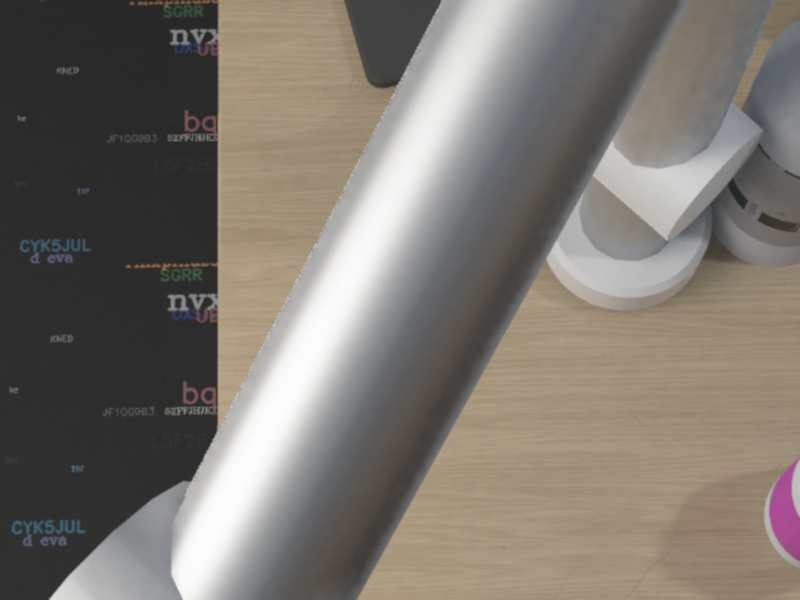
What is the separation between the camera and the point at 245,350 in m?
1.160

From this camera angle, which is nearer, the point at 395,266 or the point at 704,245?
the point at 395,266

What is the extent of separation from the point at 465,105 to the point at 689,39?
35.7 cm

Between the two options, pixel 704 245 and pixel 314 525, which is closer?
pixel 314 525

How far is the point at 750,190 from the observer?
108.5 cm

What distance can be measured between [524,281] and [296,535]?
88 millimetres

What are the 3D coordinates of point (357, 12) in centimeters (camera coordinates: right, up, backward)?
(-2.5, 16.7, -120.1)

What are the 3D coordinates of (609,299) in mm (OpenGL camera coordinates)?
(116, 0, -1144)

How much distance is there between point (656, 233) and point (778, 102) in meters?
0.127

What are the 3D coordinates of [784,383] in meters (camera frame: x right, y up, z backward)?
(0.214, -0.047, -1.155)

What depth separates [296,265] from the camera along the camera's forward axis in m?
1.173

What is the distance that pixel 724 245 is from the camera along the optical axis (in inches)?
46.30

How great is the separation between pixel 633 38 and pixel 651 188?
0.499 m

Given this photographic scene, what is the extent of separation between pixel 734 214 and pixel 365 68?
0.752 feet

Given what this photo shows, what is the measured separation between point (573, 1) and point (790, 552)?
0.672 meters

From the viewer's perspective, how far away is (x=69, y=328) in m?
1.855

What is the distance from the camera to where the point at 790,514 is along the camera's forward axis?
42.05 inches

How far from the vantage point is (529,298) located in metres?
1.168

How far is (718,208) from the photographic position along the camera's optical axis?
45.32 inches

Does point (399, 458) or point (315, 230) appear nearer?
point (399, 458)

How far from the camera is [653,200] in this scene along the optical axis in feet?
3.271
